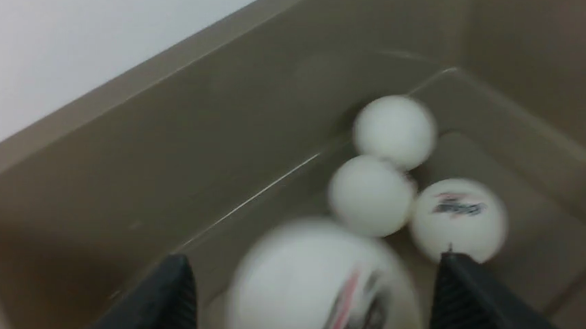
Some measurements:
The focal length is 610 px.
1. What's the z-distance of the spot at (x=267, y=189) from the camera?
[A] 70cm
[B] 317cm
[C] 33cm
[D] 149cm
[C]
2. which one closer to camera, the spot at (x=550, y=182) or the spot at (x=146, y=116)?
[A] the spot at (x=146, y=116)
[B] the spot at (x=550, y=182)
[A]
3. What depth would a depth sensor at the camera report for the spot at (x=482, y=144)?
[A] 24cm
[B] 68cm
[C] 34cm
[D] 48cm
[C]
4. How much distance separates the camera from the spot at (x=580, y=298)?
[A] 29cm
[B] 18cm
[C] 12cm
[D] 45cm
[A]
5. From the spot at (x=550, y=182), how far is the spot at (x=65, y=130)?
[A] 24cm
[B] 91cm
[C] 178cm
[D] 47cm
[A]
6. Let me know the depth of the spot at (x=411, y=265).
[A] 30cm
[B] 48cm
[A]
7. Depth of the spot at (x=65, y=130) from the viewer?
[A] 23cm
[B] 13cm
[A]
